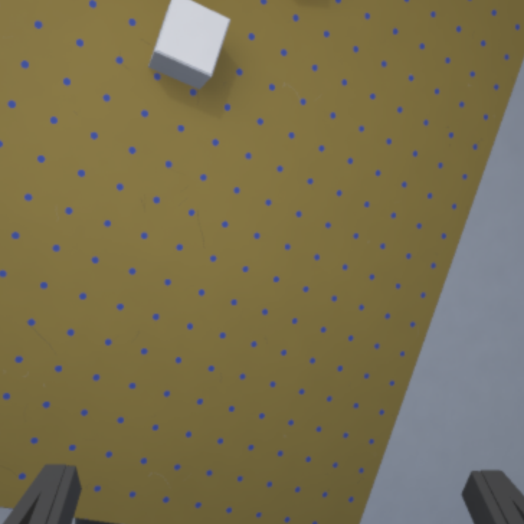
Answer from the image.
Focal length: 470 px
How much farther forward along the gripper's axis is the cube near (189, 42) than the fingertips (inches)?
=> 12.0 in
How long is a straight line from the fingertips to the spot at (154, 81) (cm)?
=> 34.0 cm
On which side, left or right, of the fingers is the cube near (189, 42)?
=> left
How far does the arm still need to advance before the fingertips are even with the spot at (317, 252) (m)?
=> 0.309 m
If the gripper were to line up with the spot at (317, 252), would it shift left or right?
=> right
